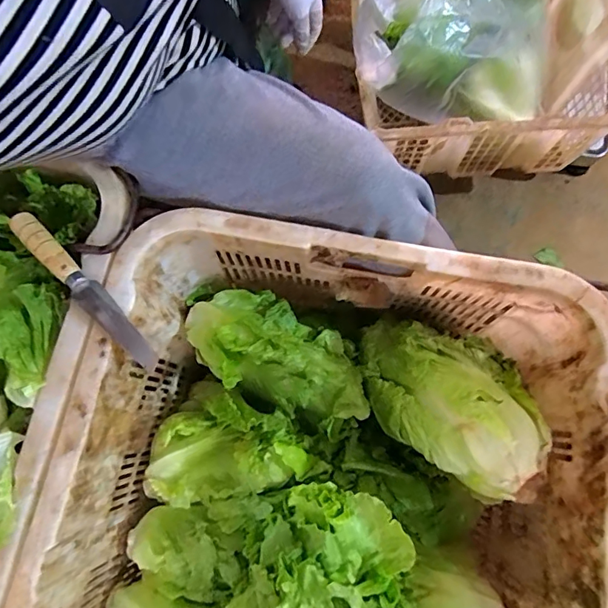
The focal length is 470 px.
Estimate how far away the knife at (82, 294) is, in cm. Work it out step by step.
Edge pixels: (13, 216), (156, 363)
True size across the view ≈ 19.2 cm
Size in the image = √((156 - 13)² + (363 - 216)²) = 205 px
Depth = focal length · true size / size in the image = 470 · 19.2 / 205 = 44.0 cm
